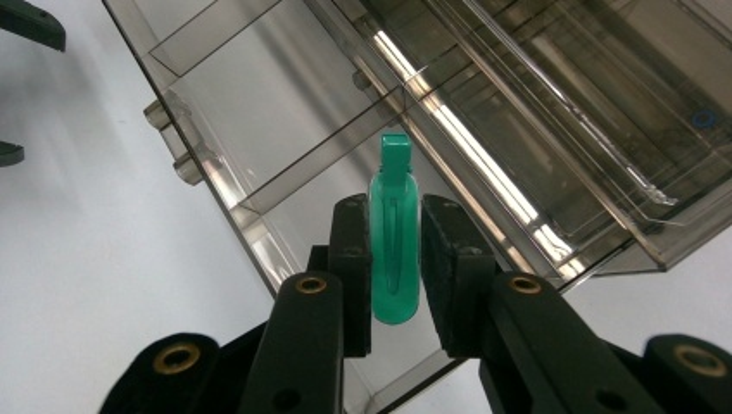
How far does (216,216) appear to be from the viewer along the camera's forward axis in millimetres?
212

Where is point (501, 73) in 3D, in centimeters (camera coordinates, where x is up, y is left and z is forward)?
(7.3, -7.4, 20.4)

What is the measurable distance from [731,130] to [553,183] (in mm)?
88

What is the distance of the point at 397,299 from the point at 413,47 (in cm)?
16.6

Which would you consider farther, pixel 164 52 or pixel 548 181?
pixel 548 181

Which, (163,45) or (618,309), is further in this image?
(618,309)

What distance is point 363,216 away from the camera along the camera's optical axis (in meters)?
0.09

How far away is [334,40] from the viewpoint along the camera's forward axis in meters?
0.23

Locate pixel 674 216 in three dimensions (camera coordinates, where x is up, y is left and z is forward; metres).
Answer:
(-0.002, -0.071, 0.085)

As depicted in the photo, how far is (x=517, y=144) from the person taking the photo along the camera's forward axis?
194 millimetres

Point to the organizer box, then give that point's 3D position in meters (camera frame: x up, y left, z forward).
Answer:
(285, 130), at (0.045, 0.047, 0.220)

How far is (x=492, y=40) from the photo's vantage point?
0.686ft

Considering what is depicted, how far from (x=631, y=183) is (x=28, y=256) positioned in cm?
33.3

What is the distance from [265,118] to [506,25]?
0.488 feet

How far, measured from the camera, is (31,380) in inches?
7.94

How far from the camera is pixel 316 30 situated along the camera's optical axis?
0.23 meters

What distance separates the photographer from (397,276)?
9.7 cm

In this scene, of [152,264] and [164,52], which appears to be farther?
[152,264]
